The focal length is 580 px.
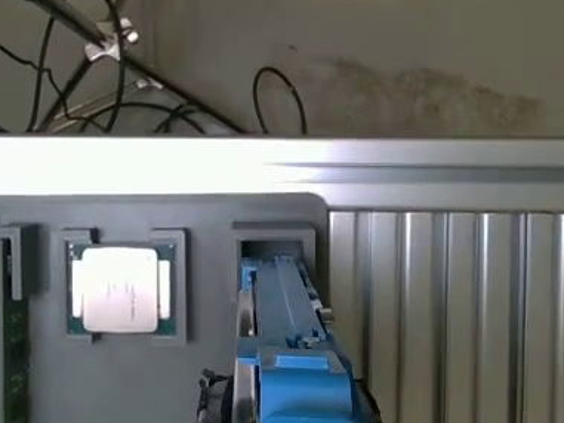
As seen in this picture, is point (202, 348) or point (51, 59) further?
point (51, 59)

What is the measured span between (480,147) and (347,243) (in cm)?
8.4

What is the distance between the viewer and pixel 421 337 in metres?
0.310

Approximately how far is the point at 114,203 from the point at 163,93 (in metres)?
0.831

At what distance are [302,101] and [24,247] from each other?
2.987 ft

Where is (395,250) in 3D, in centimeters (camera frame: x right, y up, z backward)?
(5.8, -2.0, -30.6)

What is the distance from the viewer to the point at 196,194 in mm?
296

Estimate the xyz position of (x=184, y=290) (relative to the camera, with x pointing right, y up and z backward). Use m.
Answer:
(-0.049, -0.039, -0.290)

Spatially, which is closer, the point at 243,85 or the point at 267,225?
the point at 267,225

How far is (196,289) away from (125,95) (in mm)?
859

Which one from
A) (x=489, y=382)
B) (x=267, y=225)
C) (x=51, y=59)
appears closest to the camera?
(x=267, y=225)

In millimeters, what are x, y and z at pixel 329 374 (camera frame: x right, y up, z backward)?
(8, -29, -106)

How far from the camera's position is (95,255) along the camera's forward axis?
28.0 cm

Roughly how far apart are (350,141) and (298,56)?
0.879m

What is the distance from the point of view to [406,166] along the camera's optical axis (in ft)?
0.996

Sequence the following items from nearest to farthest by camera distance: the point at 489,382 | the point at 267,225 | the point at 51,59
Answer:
the point at 267,225, the point at 489,382, the point at 51,59

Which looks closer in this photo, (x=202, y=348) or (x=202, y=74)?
(x=202, y=348)

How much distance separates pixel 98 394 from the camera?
0.300 metres

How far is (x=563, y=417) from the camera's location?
1.034ft

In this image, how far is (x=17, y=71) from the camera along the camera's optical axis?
3.690ft

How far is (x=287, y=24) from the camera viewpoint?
3.726 feet

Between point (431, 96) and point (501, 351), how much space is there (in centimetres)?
90.8

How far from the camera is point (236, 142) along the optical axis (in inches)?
11.77
